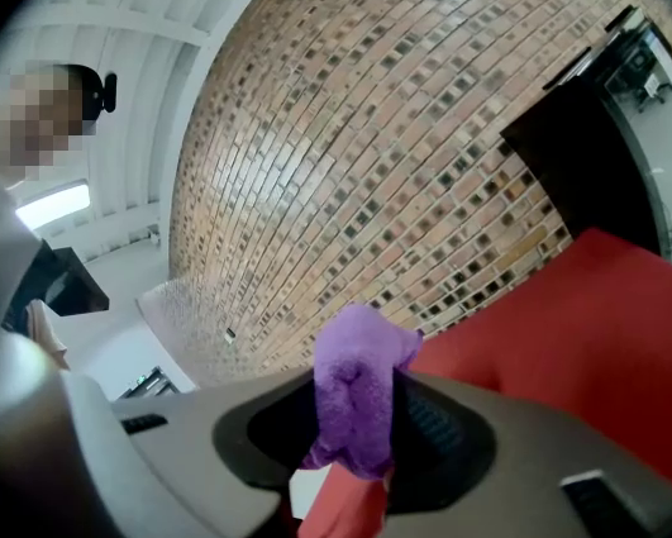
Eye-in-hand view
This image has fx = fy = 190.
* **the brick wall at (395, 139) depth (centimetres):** 55.3
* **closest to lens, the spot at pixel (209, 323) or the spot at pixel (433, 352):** spot at pixel (433, 352)
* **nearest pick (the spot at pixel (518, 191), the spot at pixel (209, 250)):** spot at pixel (518, 191)
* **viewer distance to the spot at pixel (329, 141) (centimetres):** 64.7
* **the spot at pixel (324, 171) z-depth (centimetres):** 70.4
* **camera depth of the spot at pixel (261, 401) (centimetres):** 6.4
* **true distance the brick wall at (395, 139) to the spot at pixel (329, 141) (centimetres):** 24.9
